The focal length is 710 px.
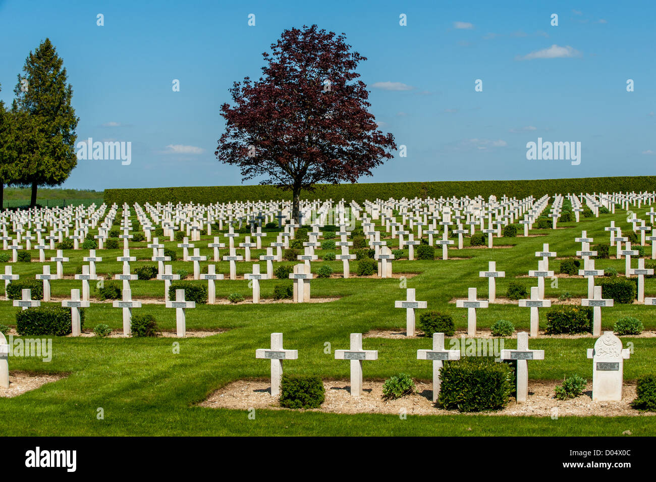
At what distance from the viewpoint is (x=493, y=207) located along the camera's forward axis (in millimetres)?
46094

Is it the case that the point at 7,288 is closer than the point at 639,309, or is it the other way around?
the point at 639,309

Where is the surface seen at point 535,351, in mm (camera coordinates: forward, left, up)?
(10211, -2991, -1588)

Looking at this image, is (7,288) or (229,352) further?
(7,288)

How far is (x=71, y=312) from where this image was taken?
15.6 meters

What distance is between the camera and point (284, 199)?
74.2 metres

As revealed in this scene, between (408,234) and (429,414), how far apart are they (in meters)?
21.2

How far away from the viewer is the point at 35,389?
11.5 meters

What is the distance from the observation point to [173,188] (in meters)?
79.3

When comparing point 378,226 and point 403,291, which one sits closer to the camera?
point 403,291

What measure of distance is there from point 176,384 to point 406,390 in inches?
145

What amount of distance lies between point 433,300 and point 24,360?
10.2m

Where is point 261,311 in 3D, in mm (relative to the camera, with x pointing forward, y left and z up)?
(17969, 1699, -1782)

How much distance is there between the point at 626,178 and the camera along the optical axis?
73.9 metres

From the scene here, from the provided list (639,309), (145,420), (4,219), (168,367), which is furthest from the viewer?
(4,219)

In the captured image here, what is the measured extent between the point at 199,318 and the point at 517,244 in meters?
18.9

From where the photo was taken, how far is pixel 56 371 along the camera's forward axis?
12477mm

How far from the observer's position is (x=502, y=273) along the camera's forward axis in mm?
17500

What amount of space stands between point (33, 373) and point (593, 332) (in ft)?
35.9

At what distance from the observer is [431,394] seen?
10.9m

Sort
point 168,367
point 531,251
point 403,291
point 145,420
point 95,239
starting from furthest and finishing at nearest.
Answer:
point 95,239, point 531,251, point 403,291, point 168,367, point 145,420

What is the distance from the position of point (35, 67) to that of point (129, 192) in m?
18.6

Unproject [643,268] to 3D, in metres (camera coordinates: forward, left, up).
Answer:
(17.69, -7.88, -0.68)
